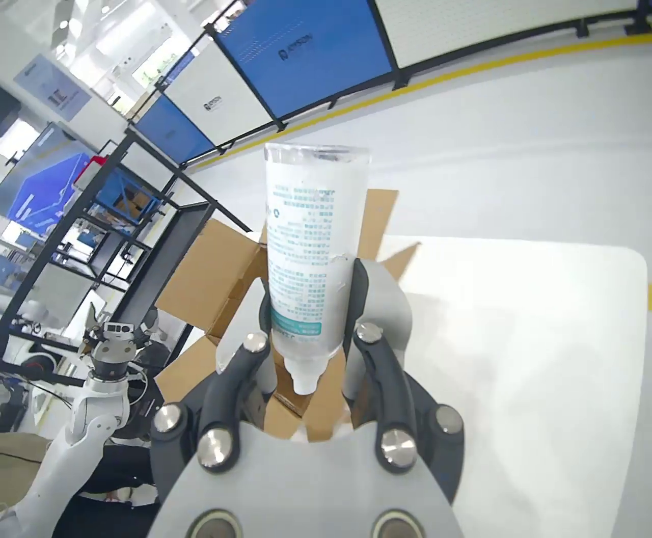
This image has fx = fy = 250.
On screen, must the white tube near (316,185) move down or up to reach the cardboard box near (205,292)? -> Down
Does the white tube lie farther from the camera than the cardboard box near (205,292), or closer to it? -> Closer
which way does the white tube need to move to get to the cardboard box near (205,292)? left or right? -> Left
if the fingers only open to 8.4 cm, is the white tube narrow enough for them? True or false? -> True
